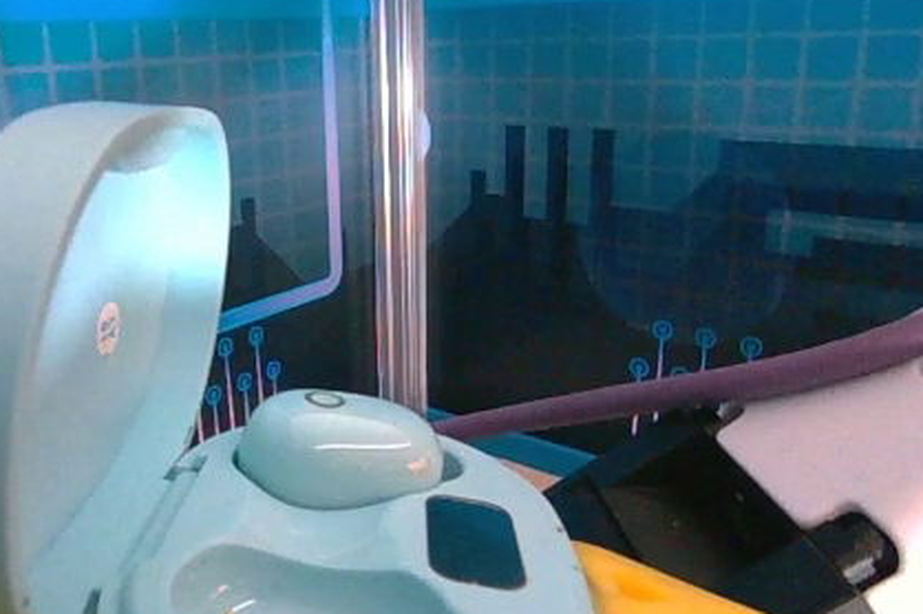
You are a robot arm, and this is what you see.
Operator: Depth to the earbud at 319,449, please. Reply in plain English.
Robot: It's roughly 3.2 inches from the lens.
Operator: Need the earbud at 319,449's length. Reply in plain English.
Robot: It measures roughly 0.8 inches.
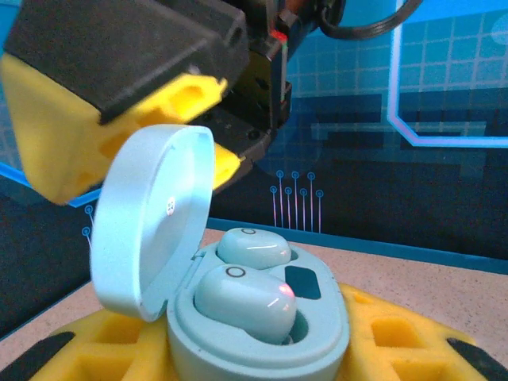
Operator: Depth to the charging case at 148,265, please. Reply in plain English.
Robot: It's roughly 2.6 inches from the lens.
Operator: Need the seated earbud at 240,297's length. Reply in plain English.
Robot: It measures roughly 0.8 inches.
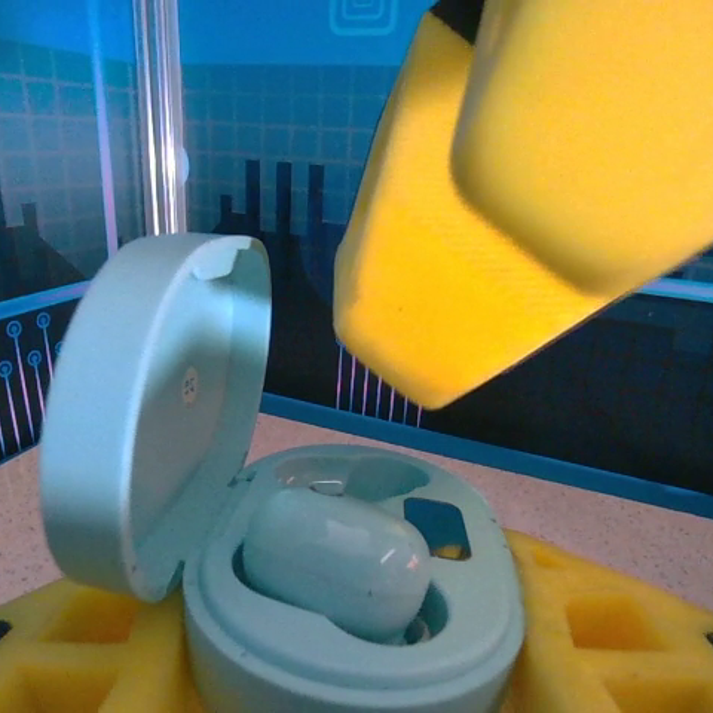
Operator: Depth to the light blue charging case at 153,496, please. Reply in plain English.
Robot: It's roughly 2.6 inches from the lens.
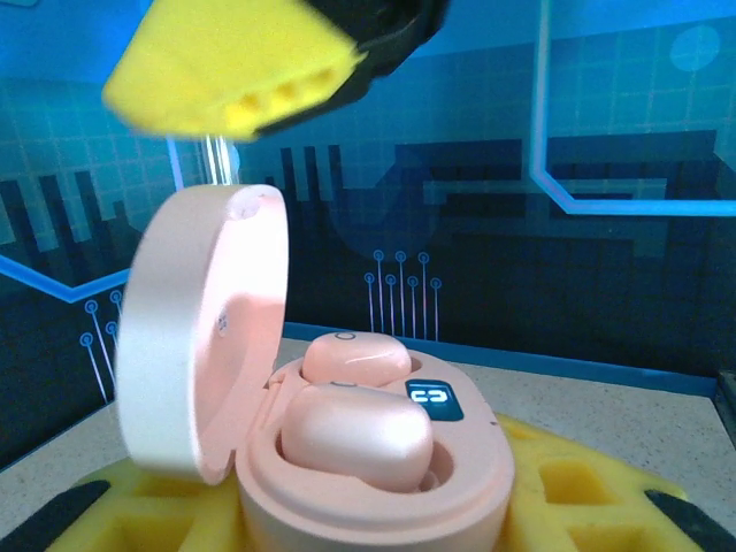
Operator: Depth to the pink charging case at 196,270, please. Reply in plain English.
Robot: It's roughly 1.9 inches from the lens.
